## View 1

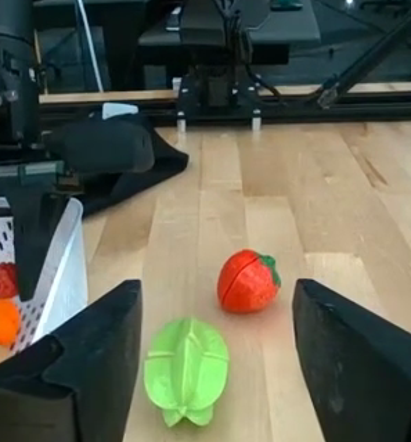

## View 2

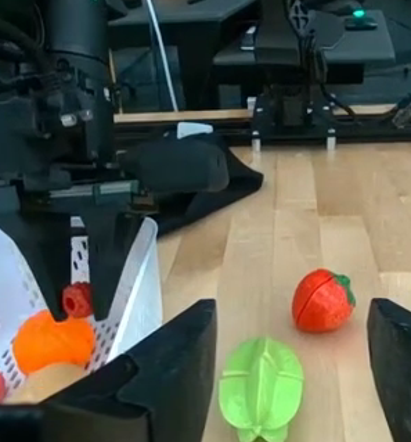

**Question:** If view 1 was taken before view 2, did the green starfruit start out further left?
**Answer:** yes

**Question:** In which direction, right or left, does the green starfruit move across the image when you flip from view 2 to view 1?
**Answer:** left

